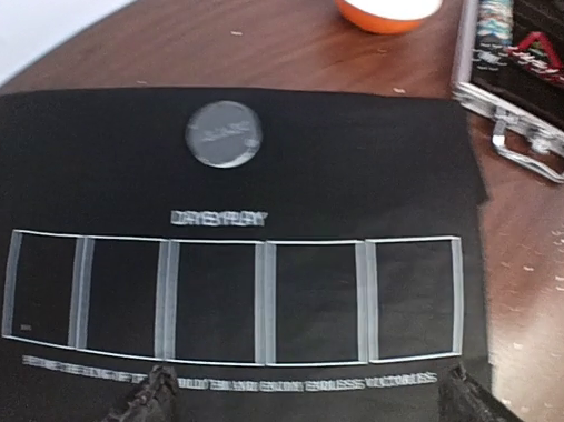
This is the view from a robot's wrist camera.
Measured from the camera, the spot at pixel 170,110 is 322 millimetres away.
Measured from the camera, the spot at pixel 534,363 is 263 millimetres away.
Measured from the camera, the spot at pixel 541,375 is 259 millimetres away.
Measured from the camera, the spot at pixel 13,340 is 256 millimetres away.
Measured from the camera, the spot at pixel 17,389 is 243 millimetres away.
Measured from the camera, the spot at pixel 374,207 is 291 millimetres away.
